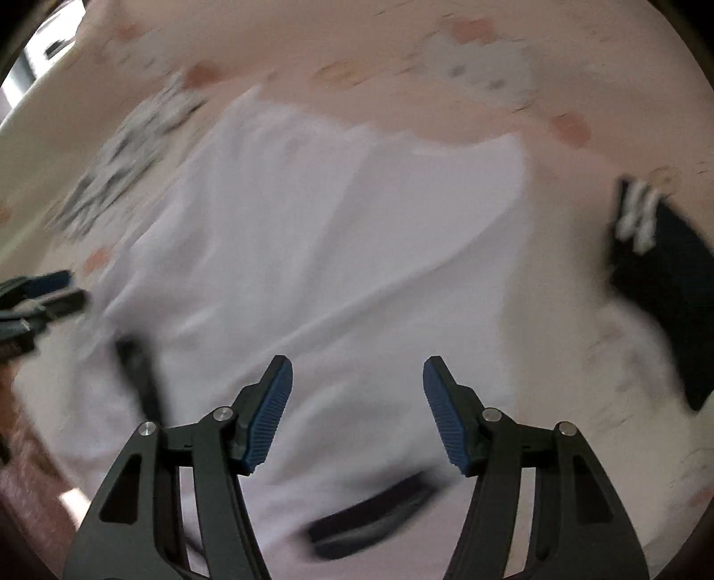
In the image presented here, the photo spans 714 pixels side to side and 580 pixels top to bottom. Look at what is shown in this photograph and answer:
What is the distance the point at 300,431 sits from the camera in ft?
0.56

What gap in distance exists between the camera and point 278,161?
26.3 cm

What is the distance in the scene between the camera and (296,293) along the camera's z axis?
209 millimetres

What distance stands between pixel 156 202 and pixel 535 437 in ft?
1.24

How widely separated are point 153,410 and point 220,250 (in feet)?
0.51

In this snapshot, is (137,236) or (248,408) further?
(137,236)

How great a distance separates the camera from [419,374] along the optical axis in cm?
18.8

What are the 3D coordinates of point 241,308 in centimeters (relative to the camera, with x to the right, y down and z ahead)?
(-9.0, 0.9, 20.4)

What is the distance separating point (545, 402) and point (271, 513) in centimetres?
23.3

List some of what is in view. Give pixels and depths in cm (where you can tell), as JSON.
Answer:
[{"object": "dark garment", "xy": [665, 285]}, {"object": "white shirt", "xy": [321, 249], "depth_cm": 22.3}]

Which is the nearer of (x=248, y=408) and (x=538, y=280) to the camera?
(x=248, y=408)

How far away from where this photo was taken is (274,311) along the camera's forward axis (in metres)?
0.20

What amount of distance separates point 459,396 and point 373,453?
10.8cm

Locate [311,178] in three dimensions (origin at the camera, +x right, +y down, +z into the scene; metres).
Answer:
(-0.044, -0.119, 0.253)

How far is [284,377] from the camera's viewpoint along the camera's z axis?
10.8cm

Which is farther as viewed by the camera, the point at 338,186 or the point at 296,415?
the point at 338,186

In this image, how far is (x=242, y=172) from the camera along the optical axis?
0.845ft

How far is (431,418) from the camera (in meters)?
0.18
